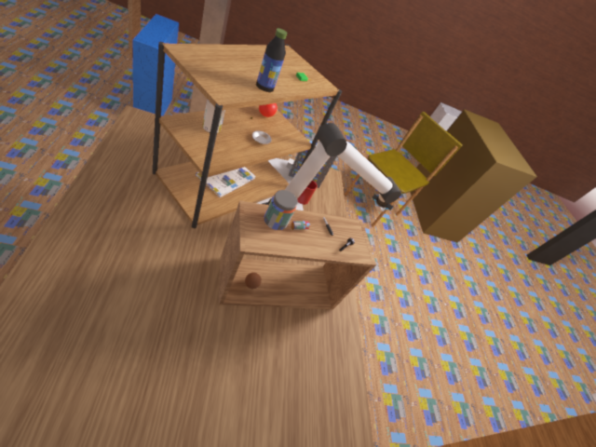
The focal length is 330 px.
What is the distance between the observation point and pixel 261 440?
88.3 centimetres

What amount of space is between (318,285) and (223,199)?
522 mm

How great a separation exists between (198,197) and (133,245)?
0.270 meters

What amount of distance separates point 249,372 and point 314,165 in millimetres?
682

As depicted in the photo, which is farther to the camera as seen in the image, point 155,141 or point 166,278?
point 155,141

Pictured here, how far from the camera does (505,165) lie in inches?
96.55

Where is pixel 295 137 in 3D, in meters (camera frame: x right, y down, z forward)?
(-0.010, -0.359, 1.370)

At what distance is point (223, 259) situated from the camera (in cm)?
112.3

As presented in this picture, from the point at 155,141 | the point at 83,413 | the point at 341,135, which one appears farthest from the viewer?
the point at 155,141

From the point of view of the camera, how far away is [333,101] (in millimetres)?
1221

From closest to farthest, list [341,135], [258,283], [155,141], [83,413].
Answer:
[83,413] → [341,135] → [258,283] → [155,141]

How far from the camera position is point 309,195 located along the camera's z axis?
1.489 meters

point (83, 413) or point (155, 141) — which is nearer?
point (83, 413)

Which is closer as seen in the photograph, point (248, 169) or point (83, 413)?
point (83, 413)

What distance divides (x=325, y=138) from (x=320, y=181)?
0.579 meters

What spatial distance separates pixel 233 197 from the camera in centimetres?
137.9

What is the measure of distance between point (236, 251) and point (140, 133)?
0.885 metres

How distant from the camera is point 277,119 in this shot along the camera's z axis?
4.617 feet

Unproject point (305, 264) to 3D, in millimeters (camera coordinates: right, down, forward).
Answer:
(31, 164, 1298)

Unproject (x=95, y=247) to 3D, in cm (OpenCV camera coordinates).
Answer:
(-65.1, 7.6, 105.5)

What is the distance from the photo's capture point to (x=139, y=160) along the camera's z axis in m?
1.348

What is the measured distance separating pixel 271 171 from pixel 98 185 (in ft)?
2.354

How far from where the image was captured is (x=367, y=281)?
2.439m
